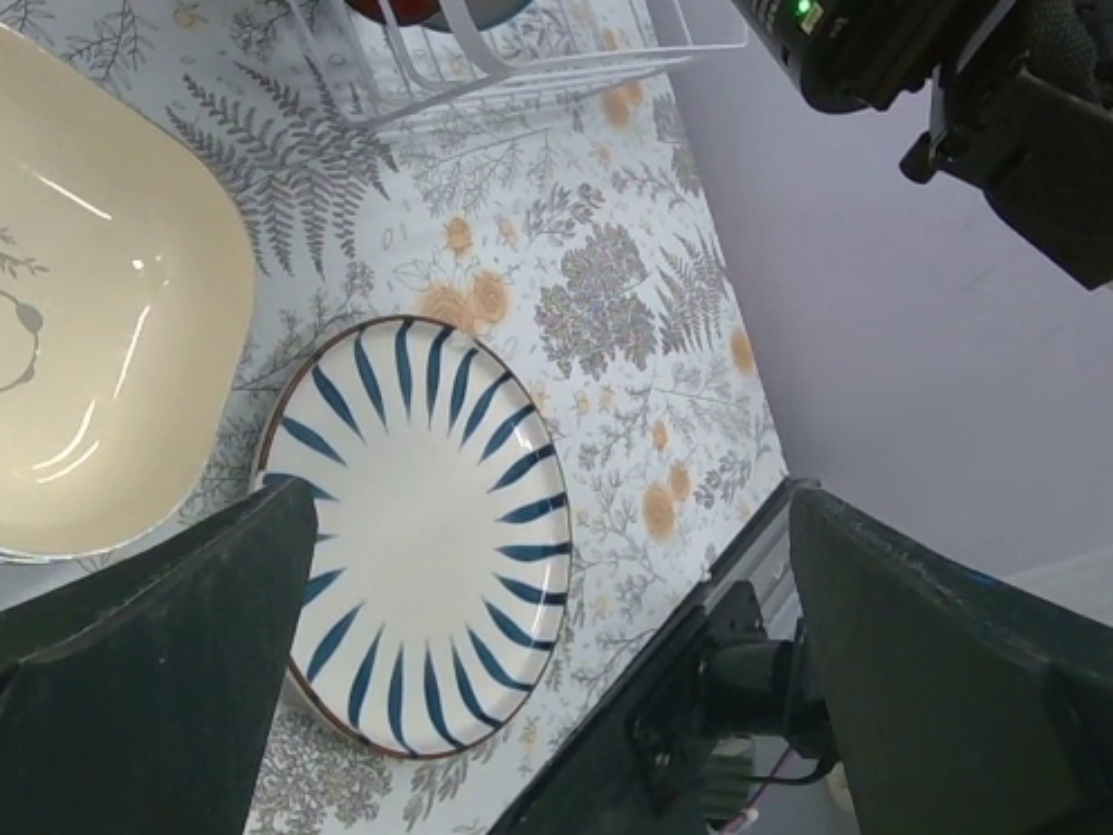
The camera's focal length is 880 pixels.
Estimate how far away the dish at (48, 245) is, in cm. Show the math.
Physical size ~ 15.0 cm
Edges: (54, 59), (54, 557)
Size in pixels = 557 - 59 = 498 px
Distance from the camera = focal length * physical size / size in pixels = 880 * 15.0 / 498 = 26.5 cm
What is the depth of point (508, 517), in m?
0.468
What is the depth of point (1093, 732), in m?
0.065
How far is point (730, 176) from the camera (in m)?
0.781
